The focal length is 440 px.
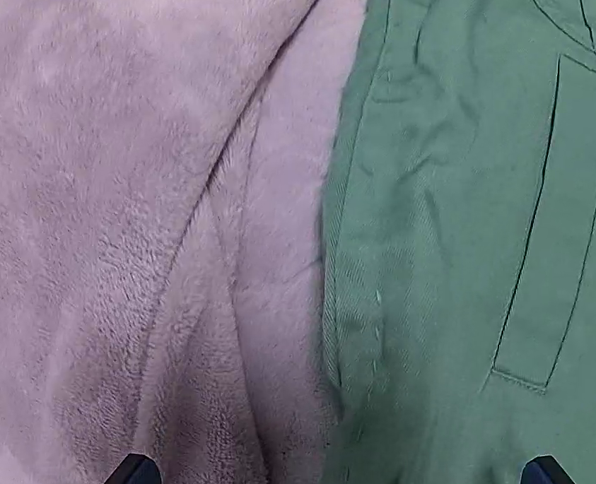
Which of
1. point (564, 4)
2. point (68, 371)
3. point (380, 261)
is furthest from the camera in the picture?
point (564, 4)

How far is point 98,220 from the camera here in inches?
4.21

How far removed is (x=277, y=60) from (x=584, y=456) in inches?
6.29

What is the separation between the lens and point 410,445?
0.109m

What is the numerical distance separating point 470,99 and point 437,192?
0.038 meters

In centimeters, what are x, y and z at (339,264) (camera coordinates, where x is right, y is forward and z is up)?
(1.1, 11.9, -0.6)

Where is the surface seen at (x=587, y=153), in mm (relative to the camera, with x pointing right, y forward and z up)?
(100, 130, 37)

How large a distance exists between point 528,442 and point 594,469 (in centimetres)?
3.1

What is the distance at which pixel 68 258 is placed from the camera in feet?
0.347

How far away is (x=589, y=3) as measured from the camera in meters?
0.143

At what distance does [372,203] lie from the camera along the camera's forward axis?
0.414 ft

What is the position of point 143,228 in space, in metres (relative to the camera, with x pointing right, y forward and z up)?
(-0.039, 0.107, 0.005)

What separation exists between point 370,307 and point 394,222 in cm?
2.6

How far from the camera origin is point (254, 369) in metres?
0.115

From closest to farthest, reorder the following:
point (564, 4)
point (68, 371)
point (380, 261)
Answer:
point (68, 371)
point (380, 261)
point (564, 4)

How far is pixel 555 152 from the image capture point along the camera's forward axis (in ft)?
0.425

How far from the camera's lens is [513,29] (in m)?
0.140

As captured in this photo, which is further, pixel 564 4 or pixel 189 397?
pixel 564 4

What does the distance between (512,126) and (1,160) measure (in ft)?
0.532

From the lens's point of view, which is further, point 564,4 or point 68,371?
point 564,4

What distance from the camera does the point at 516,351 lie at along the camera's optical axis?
116 millimetres

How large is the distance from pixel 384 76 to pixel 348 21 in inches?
0.94
